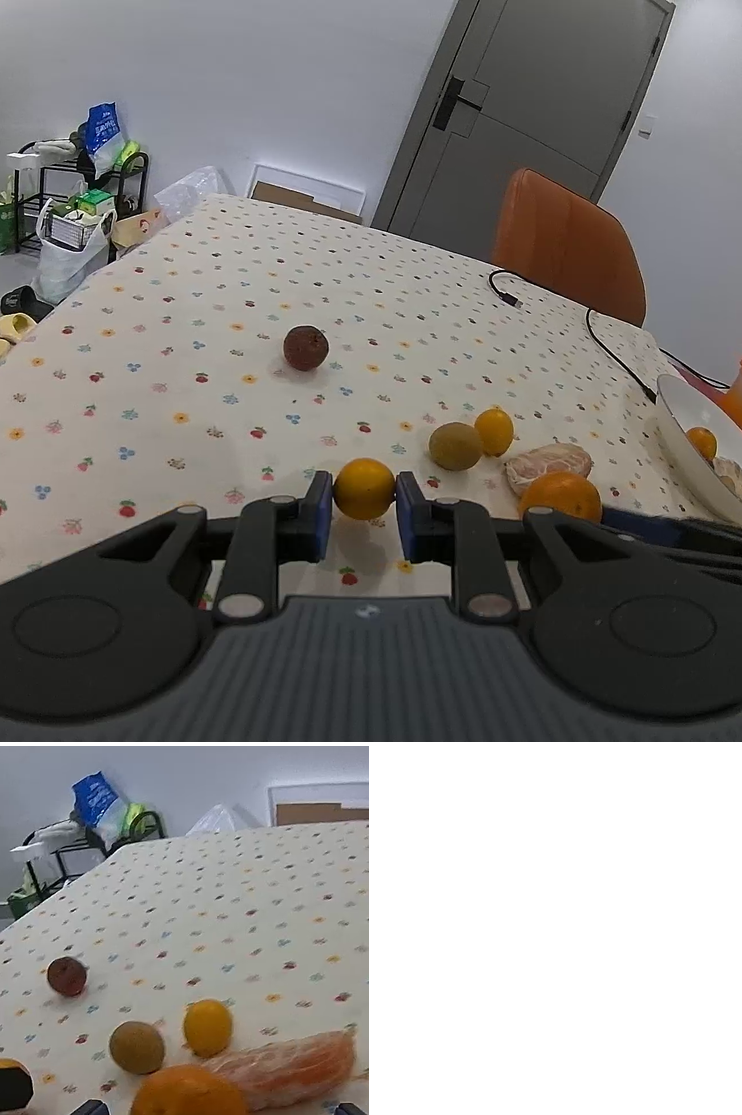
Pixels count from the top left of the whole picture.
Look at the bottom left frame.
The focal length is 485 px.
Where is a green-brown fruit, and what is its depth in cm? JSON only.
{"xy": [136, 1047], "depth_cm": 21.7}
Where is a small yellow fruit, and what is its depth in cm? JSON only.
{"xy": [207, 1026], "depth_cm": 22.2}
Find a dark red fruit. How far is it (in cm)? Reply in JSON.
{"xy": [67, 976], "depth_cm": 29.3}
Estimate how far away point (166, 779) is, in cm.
177.9
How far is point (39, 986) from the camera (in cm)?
32.3
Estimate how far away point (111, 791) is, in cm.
184.0
